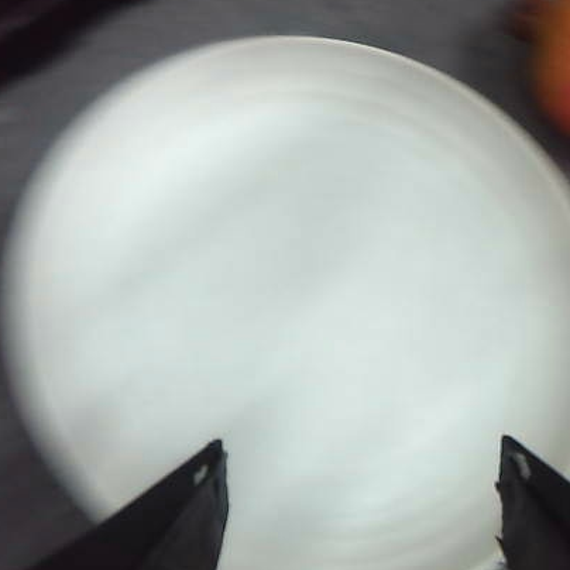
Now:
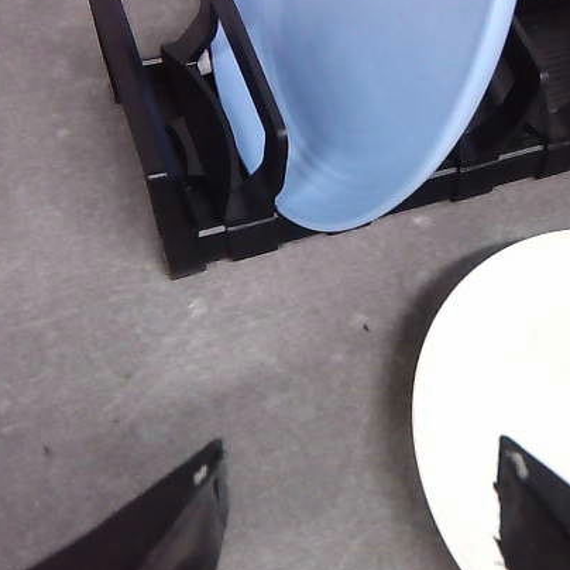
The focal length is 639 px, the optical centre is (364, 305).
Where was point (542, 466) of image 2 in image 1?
on the gripper
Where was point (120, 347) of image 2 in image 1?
out of view
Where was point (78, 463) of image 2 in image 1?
out of view
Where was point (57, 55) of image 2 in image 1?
out of view
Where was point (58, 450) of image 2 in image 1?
out of view
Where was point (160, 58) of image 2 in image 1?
out of view
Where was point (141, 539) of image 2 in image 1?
on the gripper
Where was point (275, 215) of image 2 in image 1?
out of view
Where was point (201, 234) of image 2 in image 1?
out of view
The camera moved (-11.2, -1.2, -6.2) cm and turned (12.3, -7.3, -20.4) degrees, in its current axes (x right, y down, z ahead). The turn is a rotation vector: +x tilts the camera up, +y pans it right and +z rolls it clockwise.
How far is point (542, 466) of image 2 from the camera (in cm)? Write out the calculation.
Match in image 1: it moves with the camera, so can't triangulate
Depth ~ 11.5 cm
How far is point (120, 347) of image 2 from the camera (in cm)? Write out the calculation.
Match in image 1: out of view, so can't triangulate
Depth ~ 29.1 cm
